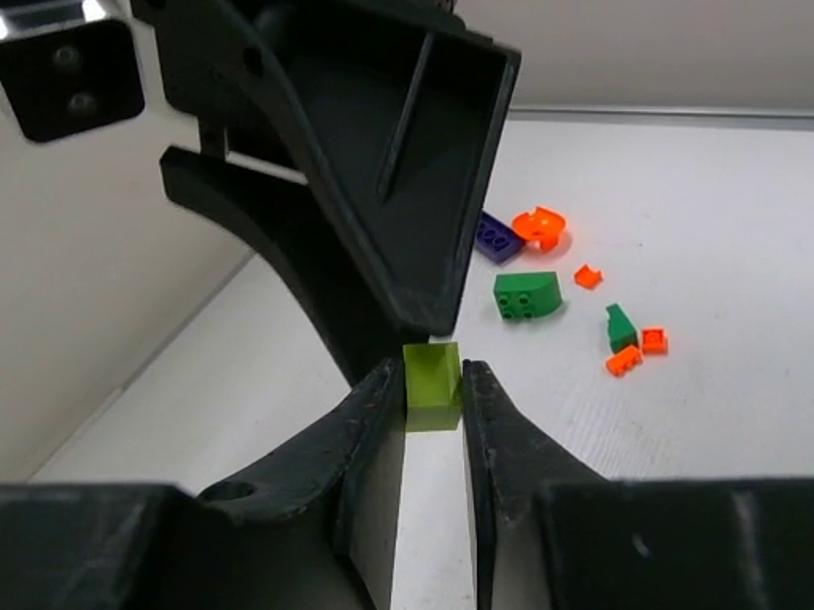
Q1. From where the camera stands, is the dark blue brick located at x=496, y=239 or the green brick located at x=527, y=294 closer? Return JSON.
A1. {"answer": "green brick"}

